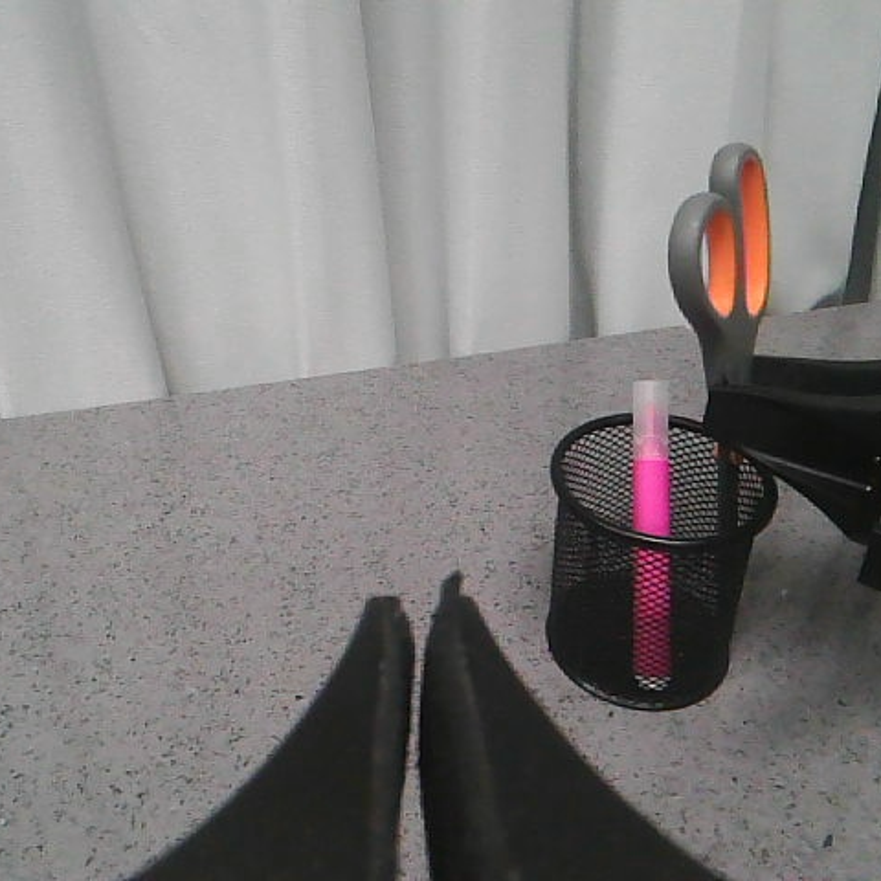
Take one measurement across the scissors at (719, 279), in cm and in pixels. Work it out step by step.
Actual size ≈ 8.2 cm
Opposite edges: (719, 151), (719, 384)
Size in pixels = 384 - 151 = 233 px
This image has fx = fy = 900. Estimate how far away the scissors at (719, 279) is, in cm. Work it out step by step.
Distance from the camera = focal length × actual size / size in pixels = 900 × 8.2 / 233 = 31.7 cm
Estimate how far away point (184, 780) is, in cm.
35.9
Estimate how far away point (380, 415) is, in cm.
58.3
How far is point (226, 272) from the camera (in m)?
0.592
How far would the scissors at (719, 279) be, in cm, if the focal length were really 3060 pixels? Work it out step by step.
Distance from the camera = focal length × actual size / size in pixels = 3060 × 8.2 / 233 = 107.7 cm
